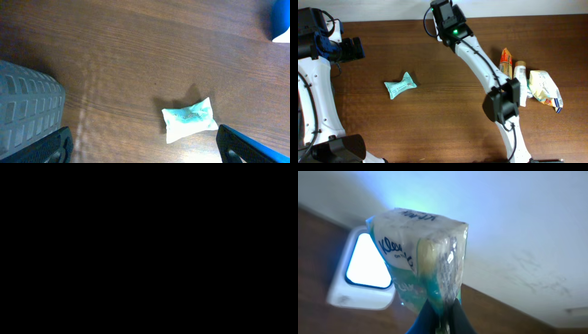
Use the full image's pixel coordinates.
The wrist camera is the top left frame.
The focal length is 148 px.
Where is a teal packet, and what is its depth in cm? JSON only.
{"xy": [189, 118], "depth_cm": 34.4}
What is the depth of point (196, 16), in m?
0.40
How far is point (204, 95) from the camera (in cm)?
38.5
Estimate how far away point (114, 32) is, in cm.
38.2
